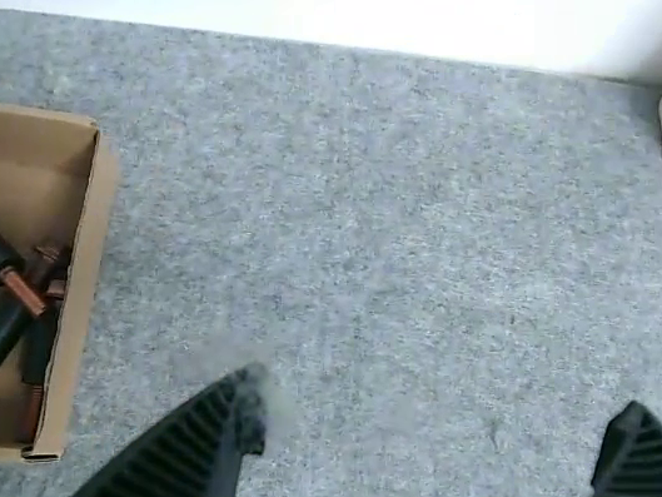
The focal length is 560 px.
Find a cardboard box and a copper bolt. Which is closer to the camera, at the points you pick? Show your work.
Cardboard box: at (34, 168), depth ≈ 30.0 cm
Copper bolt: at (14, 282), depth ≈ 26.6 cm
Comparison: 26.6 < 30.0
Answer: copper bolt
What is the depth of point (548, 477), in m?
0.290
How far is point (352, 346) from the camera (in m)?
0.299
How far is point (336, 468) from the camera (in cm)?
27.8
